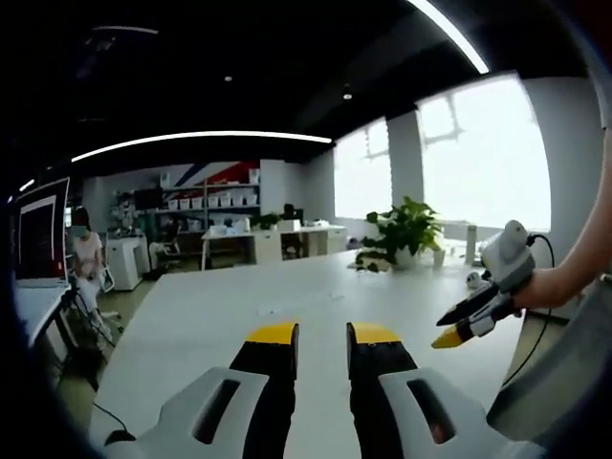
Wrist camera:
Q1. The spot at <420, 317> from the spot at <371, 122>, distance (mm)? No need to be exact. Answer in JSON.
A1. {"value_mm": 3588}

Q2. At what distance from the camera does the spot at <420, 317> appear (mm)? No need to be exact. Answer in JSON.
A2. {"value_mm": 483}

Q3. Tell me how far it is between the spot at <326, 309> and the spot at <480, 278>. (in mm) No need to be exact. Answer in JSON.
A3. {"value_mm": 609}

Q4. How far is the spot at <324, 266> from where the picture was taken (mm)? No need to be exact. Answer in JSON.
A4. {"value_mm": 1084}

Q5. Between the spot at <371, 122> and the spot at <480, 278>, which is at greater depth? Answer in JSON.
A5. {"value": "spot at <371, 122>"}

Q6. What's the z-distance of the spot at <228, 213> from the camera (mm)? No need to be exact. Answer in JSON.
A6. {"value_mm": 5019}

Q7. From where the camera stands, is the spot at <308, 111> or the spot at <326, 309> closer? Answer in JSON.
A7. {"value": "spot at <326, 309>"}

